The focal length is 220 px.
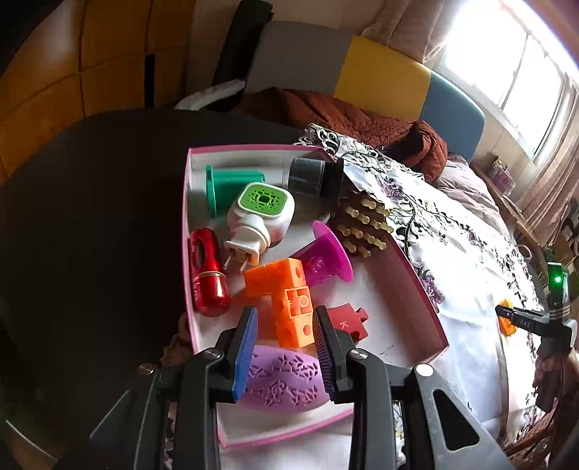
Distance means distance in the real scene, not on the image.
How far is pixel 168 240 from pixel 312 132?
1.059 feet

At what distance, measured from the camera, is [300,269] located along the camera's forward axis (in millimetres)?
152

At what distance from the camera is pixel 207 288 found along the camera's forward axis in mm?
144

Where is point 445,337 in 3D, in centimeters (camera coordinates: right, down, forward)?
(13.8, 7.3, 14.5)

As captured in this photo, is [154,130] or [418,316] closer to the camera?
[418,316]

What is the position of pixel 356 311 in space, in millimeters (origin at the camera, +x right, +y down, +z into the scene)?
(62, 51, 182)

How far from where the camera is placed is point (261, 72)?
713 millimetres

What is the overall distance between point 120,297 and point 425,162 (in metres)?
0.79

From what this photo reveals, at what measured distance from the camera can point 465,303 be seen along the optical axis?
0.22 m

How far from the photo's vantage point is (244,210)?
0.17 meters

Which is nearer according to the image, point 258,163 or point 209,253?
point 209,253

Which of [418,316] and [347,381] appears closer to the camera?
[347,381]

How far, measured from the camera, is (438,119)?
0.68 meters

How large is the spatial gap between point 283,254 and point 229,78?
1027mm

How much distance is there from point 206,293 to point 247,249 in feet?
0.14

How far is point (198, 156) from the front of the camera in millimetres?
251

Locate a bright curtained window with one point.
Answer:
(513, 61)

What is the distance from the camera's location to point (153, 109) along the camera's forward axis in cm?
40.3
